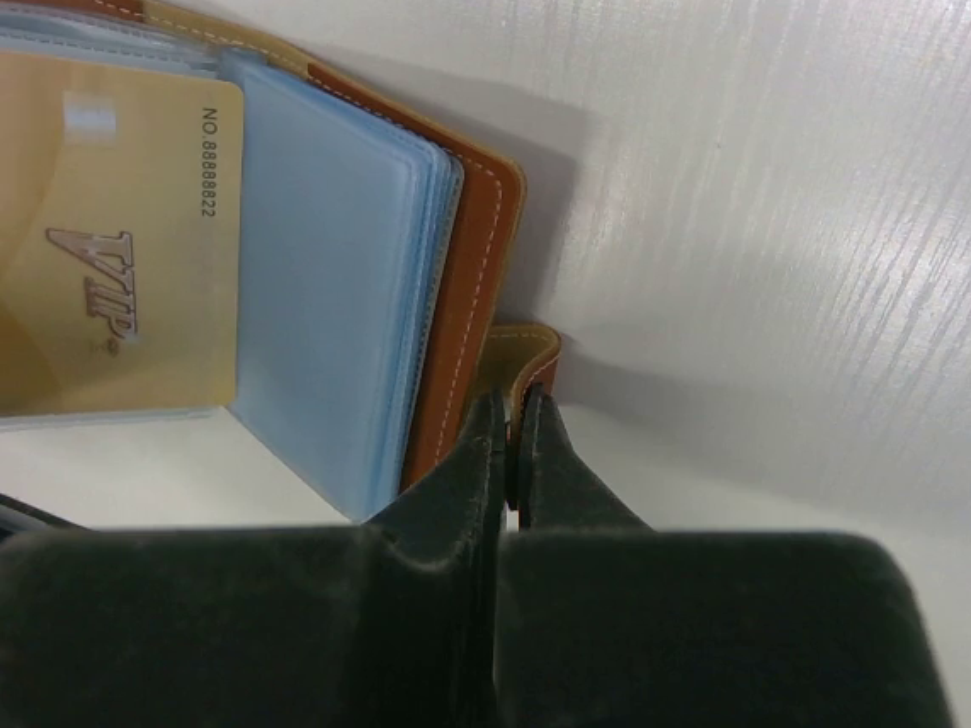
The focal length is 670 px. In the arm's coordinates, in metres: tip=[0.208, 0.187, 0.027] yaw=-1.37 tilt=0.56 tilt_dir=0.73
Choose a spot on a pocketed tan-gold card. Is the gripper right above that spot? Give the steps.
Pocketed tan-gold card: pixel (119, 157)
Spot straight below the gripper: (542, 382)
Error right in the image ≈ -0.077 m
Error up in the image ≈ 0.057 m
Image right, in the arm's axes = (cos(yaw), sin(yaw)) = (cos(-1.37), sin(-1.37)) = (0.199, -0.980)
Image up, in the arm's axes = (-sin(yaw), cos(yaw)) = (0.980, 0.199)
Move = error right * image right + error up * image up = -0.077 * (0.199, -0.980) + 0.057 * (0.980, 0.199) = (0.041, 0.087) m
Goal = tip + move = (0.208, 0.187) + (0.041, 0.087) = (0.249, 0.274) m
Distance to move = sqrt(0.041^2 + 0.087^2) = 0.096 m
Lined up (within 0.02 m)? 0.096 >= 0.02, so no
